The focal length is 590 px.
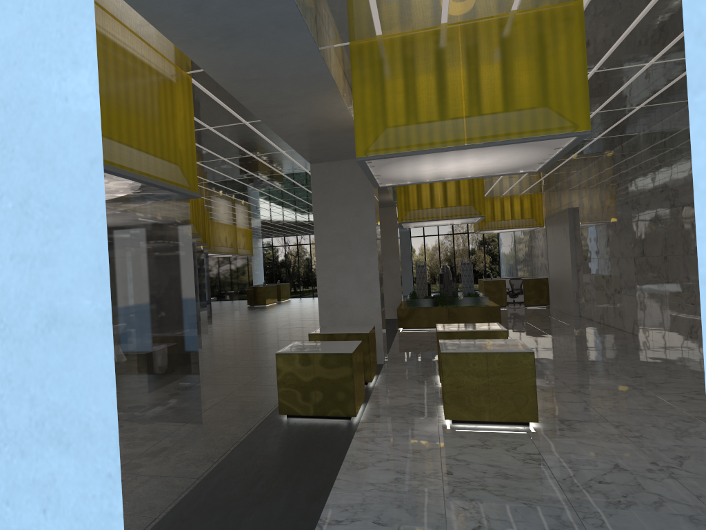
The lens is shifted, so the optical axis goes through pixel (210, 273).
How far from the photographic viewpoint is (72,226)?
89 centimetres

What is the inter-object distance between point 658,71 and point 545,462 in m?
8.45

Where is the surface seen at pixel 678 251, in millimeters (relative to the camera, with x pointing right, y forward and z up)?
(11689, 14670, 559)

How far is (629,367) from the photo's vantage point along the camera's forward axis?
13.0m

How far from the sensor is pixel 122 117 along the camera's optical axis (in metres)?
7.65

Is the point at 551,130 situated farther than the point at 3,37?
Yes

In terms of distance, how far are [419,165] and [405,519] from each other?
19.7ft

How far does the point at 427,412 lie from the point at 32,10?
1028 centimetres

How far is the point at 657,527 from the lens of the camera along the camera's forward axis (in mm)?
5363

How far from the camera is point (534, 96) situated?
317 inches

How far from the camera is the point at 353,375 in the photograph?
31.3 feet

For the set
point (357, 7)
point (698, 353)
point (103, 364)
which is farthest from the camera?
point (698, 353)

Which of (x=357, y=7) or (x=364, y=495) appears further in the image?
(x=357, y=7)

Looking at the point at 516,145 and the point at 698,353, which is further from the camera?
the point at 698,353

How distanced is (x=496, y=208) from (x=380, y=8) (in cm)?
2675

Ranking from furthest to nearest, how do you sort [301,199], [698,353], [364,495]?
1. [301,199]
2. [698,353]
3. [364,495]

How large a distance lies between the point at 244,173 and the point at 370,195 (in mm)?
5634

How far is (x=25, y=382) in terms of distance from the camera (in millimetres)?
925

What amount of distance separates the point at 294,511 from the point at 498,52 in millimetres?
6718

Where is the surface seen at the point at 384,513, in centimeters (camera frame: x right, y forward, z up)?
(176, 598, -244)

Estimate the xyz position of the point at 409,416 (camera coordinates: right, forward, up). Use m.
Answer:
(3.30, 9.78, -2.37)

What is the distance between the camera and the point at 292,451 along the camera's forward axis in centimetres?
822

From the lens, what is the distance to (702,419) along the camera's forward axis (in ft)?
28.6
